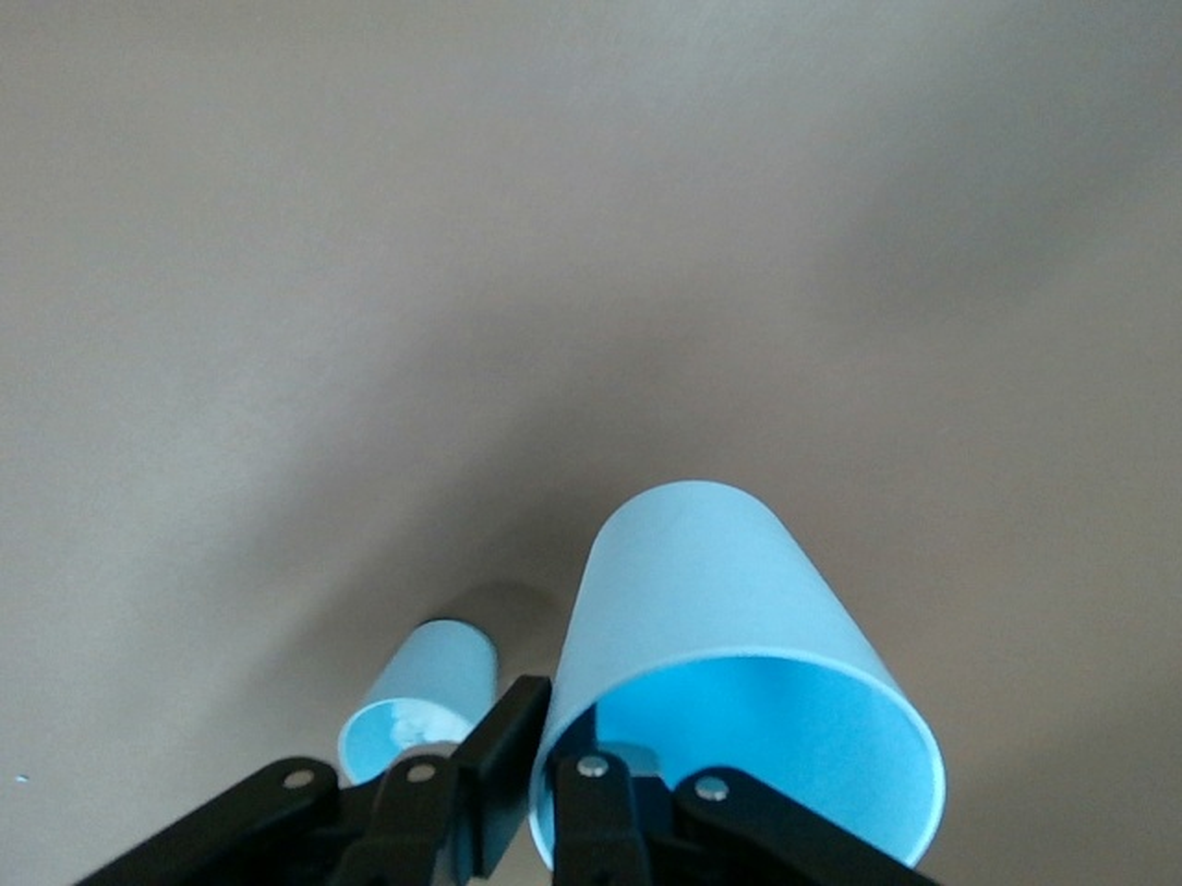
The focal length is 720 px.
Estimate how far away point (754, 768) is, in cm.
17.3
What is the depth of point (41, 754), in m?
0.48
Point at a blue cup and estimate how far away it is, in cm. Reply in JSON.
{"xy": [741, 693], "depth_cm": 19.2}
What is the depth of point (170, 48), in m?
0.31
